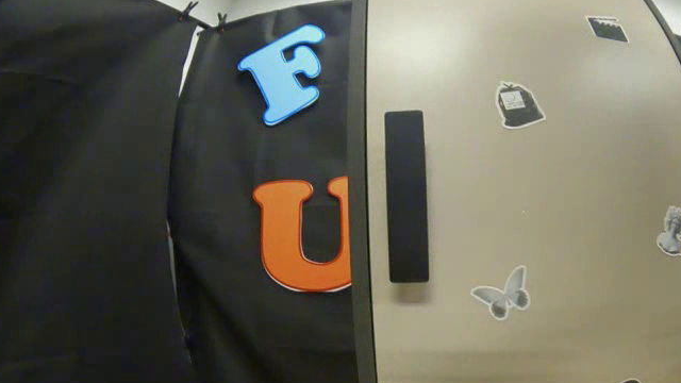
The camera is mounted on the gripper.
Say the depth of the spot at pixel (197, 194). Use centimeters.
83.6 cm, roughly.

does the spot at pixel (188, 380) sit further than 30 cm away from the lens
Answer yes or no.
yes

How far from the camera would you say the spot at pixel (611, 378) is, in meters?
Close to 0.184 m.

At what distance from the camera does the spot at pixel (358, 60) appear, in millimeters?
It's about 295 mm away.

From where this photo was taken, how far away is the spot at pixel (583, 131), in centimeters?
I'd estimate 23.0 cm.

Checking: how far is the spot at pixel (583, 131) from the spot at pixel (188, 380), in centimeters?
About 100.1 cm, straight-line.

